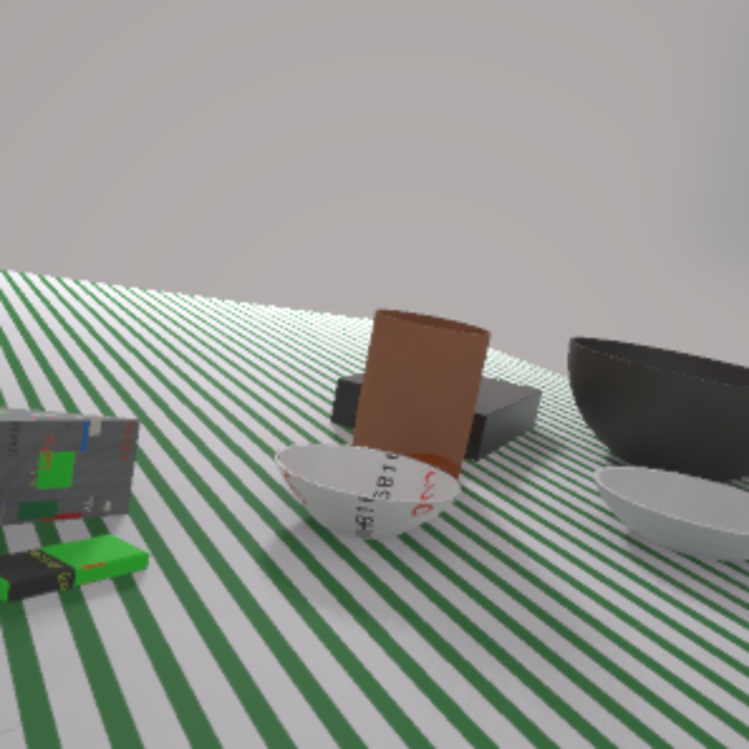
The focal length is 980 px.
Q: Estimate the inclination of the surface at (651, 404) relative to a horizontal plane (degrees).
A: 72
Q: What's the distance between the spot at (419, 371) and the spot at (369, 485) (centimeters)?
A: 8.1
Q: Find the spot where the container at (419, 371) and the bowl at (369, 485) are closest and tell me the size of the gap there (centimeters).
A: 4.6
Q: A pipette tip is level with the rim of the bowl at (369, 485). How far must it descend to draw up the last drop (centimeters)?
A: 2.4
